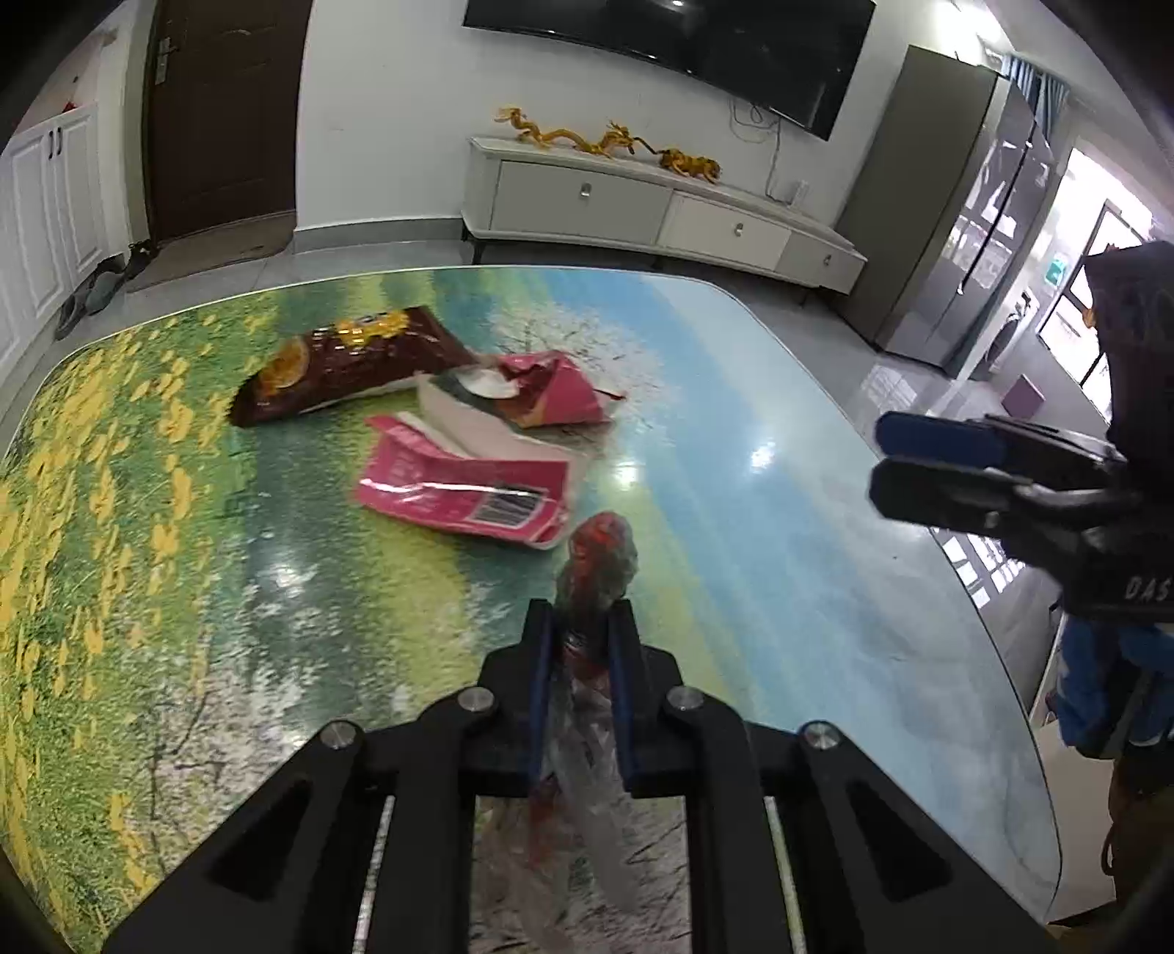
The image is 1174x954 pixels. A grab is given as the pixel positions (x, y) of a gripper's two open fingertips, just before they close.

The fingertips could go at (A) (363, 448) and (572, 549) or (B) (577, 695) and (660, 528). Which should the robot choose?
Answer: A

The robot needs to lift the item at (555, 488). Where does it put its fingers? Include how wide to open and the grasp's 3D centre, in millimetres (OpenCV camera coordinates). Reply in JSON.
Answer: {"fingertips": [[366, 445], [580, 531]], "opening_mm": 88, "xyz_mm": [-41, -3, 157]}

